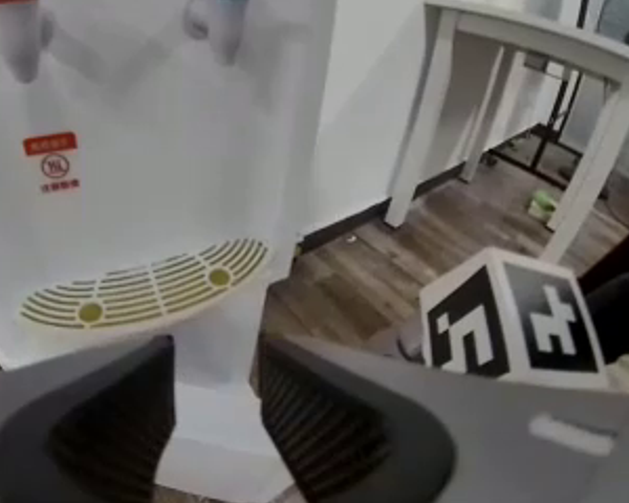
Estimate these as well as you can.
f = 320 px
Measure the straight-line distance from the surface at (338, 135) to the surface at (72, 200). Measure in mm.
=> 690
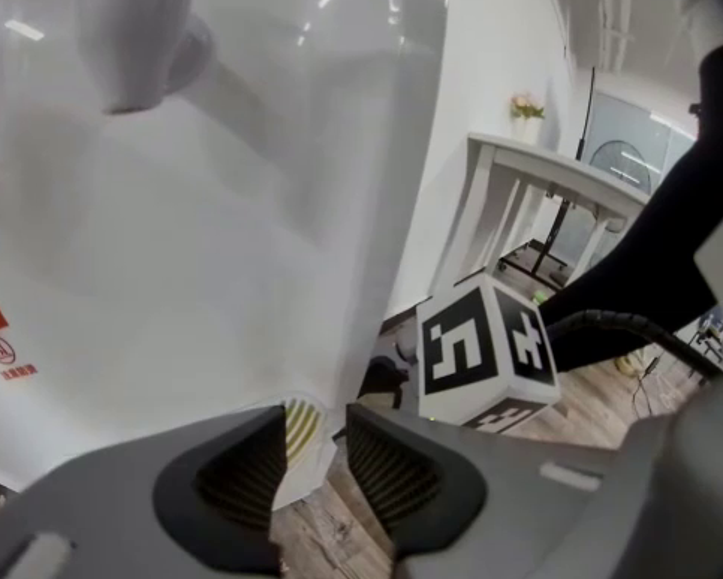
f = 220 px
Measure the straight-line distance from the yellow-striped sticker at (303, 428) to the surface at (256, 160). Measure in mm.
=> 166
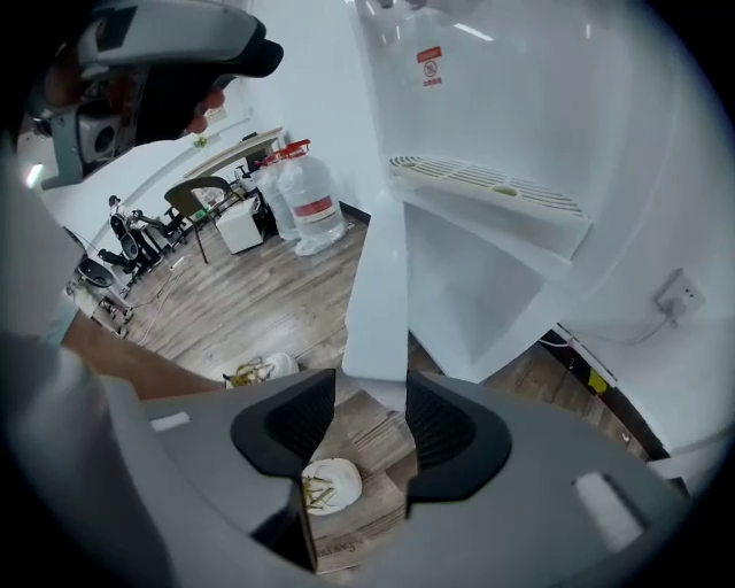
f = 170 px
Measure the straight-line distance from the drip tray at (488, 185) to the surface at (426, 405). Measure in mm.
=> 158
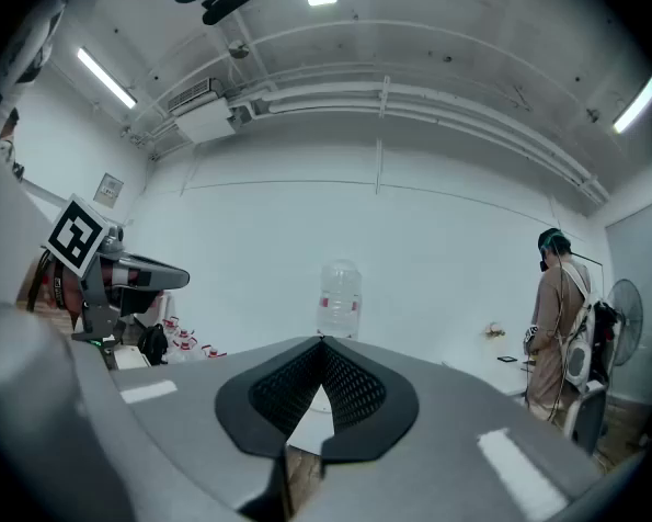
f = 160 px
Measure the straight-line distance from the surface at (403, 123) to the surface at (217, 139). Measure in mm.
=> 2719
